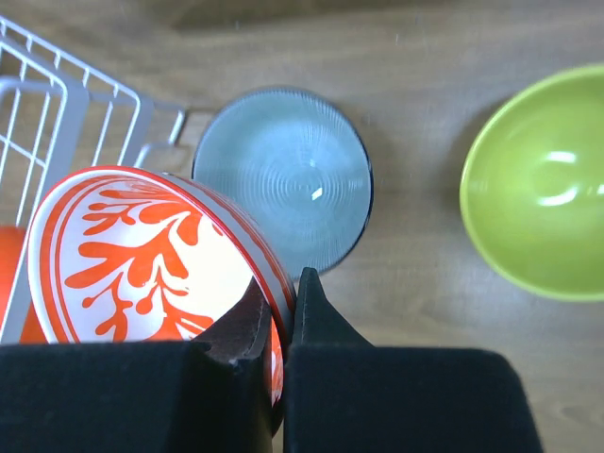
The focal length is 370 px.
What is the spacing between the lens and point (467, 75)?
0.751 ft

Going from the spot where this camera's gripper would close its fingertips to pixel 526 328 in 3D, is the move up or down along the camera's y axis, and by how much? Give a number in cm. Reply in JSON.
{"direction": "down", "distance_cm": 4.8}

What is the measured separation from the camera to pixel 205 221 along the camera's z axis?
158 mm

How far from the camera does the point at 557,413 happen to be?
252 millimetres

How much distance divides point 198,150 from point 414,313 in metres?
0.18

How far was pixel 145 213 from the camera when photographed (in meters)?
0.16

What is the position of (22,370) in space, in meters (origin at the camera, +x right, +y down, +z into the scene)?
(-0.025, 0.013, 0.033)

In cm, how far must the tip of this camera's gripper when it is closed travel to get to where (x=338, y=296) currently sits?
13.9

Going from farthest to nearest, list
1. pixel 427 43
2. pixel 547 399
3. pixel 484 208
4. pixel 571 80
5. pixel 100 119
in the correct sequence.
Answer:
pixel 100 119 > pixel 547 399 > pixel 427 43 > pixel 484 208 > pixel 571 80

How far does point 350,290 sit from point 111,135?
235 mm

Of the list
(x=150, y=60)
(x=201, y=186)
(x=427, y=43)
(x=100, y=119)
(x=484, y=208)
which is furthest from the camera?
(x=100, y=119)

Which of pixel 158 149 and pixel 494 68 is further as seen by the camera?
pixel 158 149

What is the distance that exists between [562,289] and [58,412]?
0.716 feet

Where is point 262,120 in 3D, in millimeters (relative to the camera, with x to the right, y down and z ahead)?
(-26, -66, 227)

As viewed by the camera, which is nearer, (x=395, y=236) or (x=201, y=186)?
(x=201, y=186)

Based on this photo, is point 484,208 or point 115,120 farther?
point 115,120

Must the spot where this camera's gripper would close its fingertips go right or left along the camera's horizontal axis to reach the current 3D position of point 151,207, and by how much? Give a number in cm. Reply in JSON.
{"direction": "left", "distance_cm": 5.8}

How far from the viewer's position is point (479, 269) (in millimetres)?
249

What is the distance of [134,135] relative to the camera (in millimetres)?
239

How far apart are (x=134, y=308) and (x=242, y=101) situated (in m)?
0.12

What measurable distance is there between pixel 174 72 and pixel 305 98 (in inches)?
5.44

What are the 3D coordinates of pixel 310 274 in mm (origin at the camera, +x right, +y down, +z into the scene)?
(2, 17, 136)

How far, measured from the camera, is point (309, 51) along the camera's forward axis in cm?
25.3

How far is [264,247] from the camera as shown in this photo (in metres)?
0.11

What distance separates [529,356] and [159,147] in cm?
31.3

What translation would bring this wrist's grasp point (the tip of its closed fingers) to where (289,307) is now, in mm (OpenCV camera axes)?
(2, 3, -43)

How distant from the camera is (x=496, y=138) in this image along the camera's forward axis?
190 mm
